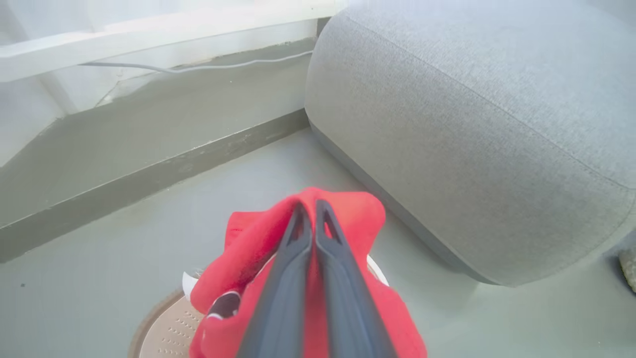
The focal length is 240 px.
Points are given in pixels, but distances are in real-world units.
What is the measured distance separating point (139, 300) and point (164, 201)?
19.8 cm

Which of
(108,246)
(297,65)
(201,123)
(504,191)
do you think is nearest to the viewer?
(504,191)

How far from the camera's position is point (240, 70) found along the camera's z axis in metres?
0.763

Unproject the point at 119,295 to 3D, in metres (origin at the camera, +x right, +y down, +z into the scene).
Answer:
(-0.336, 0.212, 0.395)

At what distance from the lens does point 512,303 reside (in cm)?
48.7

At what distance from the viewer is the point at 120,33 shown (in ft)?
1.375

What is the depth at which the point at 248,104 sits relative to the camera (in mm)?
661

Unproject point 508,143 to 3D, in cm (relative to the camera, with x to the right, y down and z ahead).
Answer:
(23.5, -3.4, 29.3)

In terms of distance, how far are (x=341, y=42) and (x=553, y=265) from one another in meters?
0.456

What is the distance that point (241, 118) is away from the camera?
0.621 m

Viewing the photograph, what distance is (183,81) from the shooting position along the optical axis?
2.249 ft

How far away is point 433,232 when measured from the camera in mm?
406

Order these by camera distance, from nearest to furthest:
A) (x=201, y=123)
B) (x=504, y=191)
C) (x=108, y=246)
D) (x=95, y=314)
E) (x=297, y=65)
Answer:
(x=504, y=191) < (x=95, y=314) < (x=108, y=246) < (x=201, y=123) < (x=297, y=65)

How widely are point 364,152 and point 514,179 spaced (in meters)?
0.229

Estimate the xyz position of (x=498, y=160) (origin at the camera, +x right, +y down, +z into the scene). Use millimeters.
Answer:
(227, -12, 299)

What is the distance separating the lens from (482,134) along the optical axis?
1.009 ft

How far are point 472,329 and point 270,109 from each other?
667 millimetres

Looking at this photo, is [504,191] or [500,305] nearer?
[504,191]

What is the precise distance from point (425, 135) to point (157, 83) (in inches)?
27.61

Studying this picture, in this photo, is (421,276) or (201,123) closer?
(421,276)

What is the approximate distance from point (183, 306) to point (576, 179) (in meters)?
0.486

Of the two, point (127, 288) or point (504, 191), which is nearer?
point (504, 191)

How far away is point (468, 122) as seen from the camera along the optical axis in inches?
12.44
